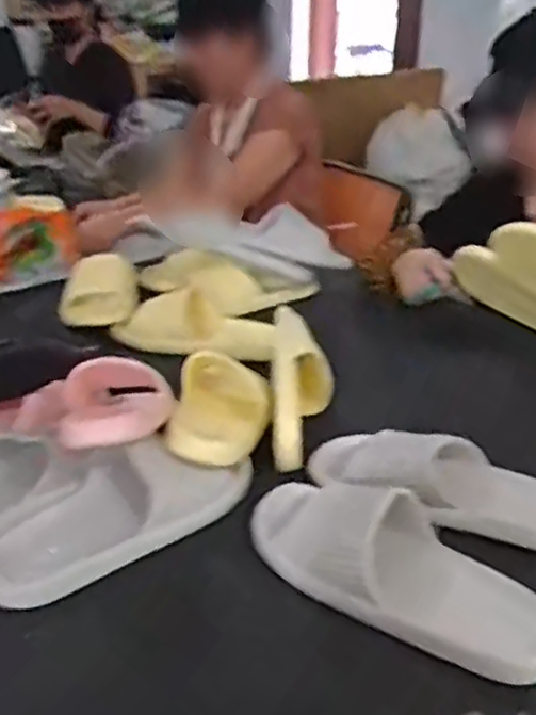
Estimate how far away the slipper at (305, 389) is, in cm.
82.4
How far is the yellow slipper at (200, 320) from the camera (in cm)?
105.7
